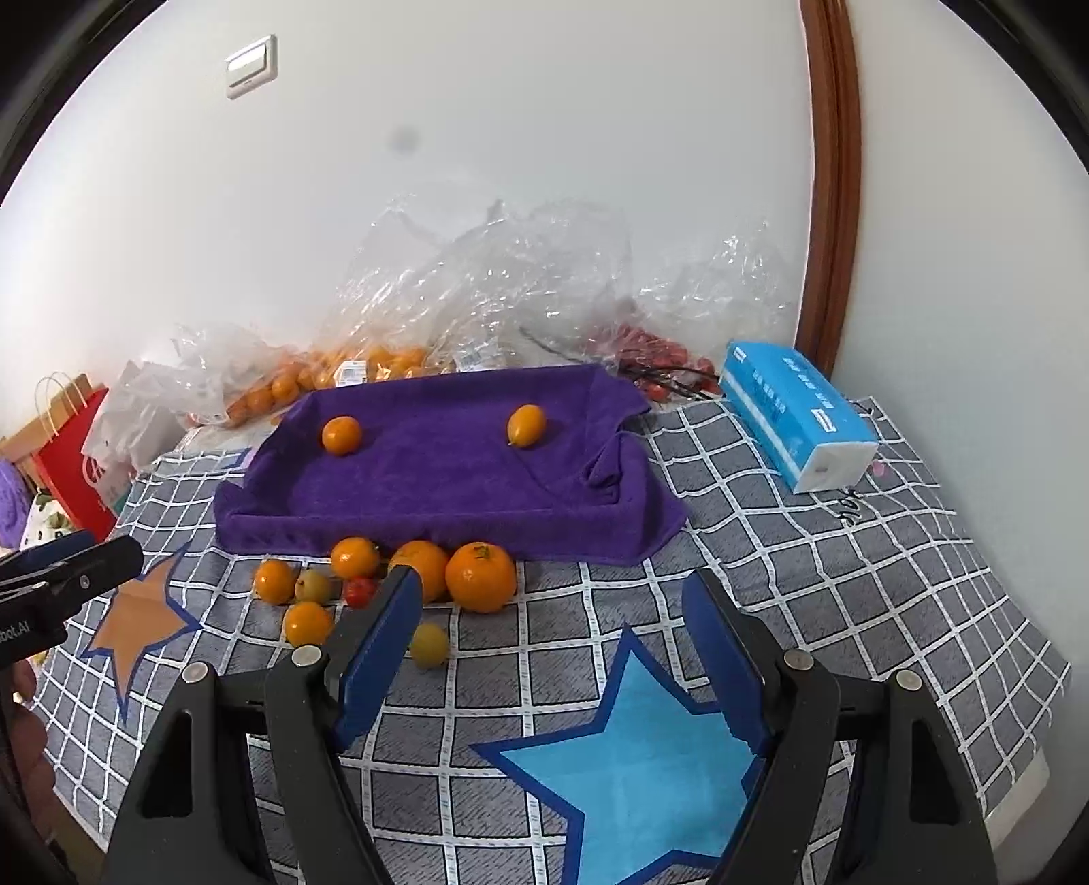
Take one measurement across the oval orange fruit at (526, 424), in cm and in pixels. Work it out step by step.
True size ≈ 3.8 cm
Edges: (526, 404), (526, 447)
Size in pixels = 447 - 404 = 43 px
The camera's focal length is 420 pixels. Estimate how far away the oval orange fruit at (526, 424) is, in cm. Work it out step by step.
Distance = focal length * true size / size in pixels = 420 * 3.8 / 43 = 37.1 cm
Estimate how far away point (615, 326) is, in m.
0.402
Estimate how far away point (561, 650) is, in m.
0.225
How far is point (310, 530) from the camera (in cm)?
27.0
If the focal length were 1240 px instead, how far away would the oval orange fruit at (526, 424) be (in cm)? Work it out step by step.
Distance = focal length * true size / size in pixels = 1240 * 3.8 / 43 = 109.6 cm
